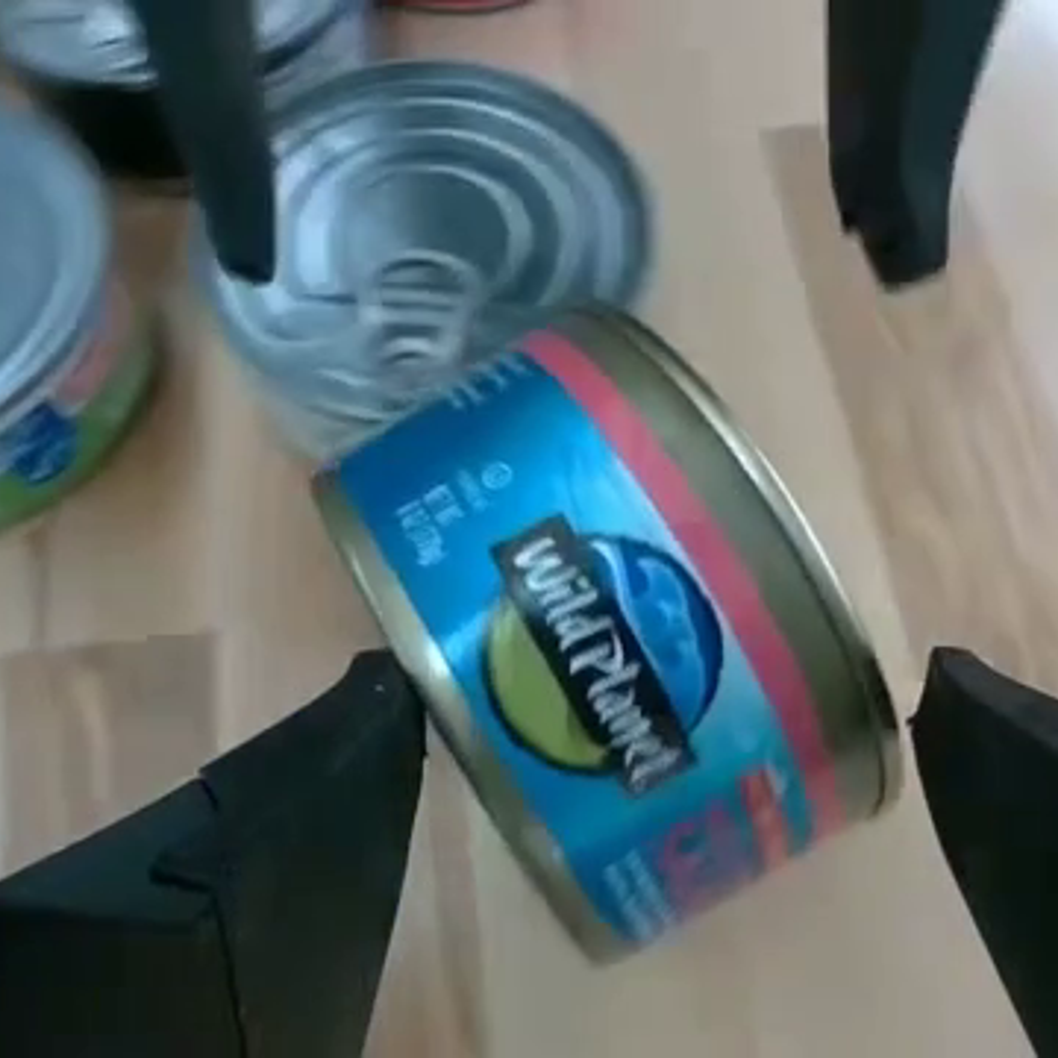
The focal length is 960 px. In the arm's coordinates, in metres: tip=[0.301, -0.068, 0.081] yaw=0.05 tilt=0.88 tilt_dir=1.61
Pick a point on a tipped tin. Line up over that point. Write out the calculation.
Tipped tin: pixel (615, 636)
Where the gripper would land: (666, 704)
Offset right in the picture ≈ -0.007 m
Offset up in the picture ≈ 0.002 m
Picture right, in the arm's axes = (cos(yaw), sin(yaw)) = (cos(0.05), sin(0.05)) = (0.999, 0.050)
Picture up, in the arm's axes = (-sin(yaw), cos(yaw)) = (-0.050, 0.999)
Move = offset right × picture right + offset up × picture up = -0.007 × (0.999, 0.050) + 0.002 × (-0.050, 0.999) = (-0.007, 0.002) m
New position = tip + move = (0.301, -0.068) + (-0.007, 0.002) = (0.294, -0.066) m
Length of the move = √((-0.007)² + 0.002²) = 0.007 m
Already lined up (within 0.02 m)? 0.007 < 0.02, so yes
